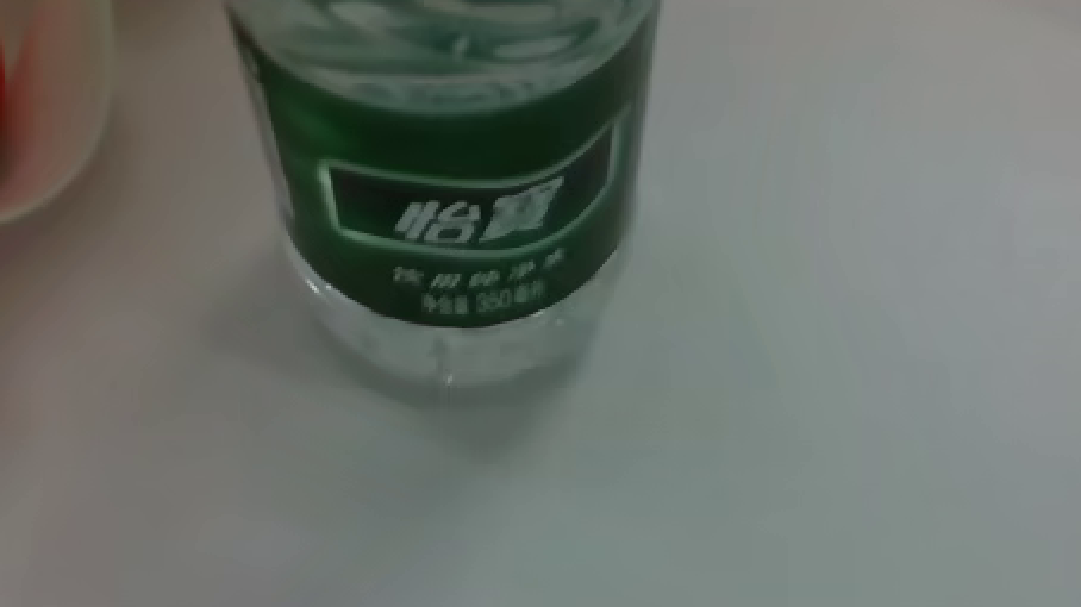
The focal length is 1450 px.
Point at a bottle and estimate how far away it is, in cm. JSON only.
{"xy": [448, 167], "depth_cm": 18.9}
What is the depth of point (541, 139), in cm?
18.8
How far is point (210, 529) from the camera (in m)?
0.243
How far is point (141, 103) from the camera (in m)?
0.275
